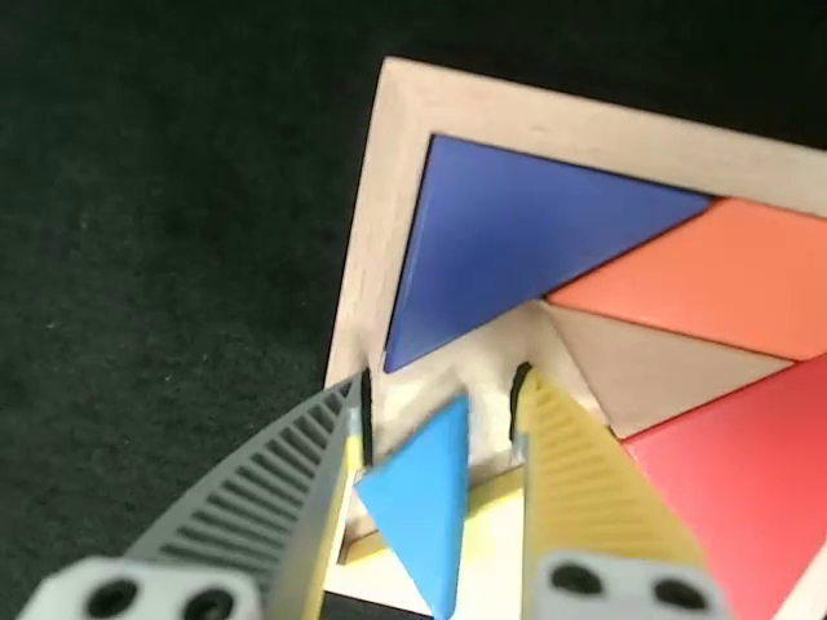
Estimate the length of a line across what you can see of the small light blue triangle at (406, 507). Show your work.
Actual size ≈ 2.2 cm
Endpoints: (365, 507), (465, 507)
Size in pixels = 465 - 365 = 100 px
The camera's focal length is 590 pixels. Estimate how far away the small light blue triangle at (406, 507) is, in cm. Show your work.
Depth = focal length · actual size / size in pixels = 590 · 2.2 / 100 = 13.0 cm
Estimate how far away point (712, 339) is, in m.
0.112
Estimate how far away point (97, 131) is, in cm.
11.5
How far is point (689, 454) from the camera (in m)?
0.121
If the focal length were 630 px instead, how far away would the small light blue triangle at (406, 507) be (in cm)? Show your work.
Depth = focal length · actual size / size in pixels = 630 · 2.2 / 100 = 13.9 cm
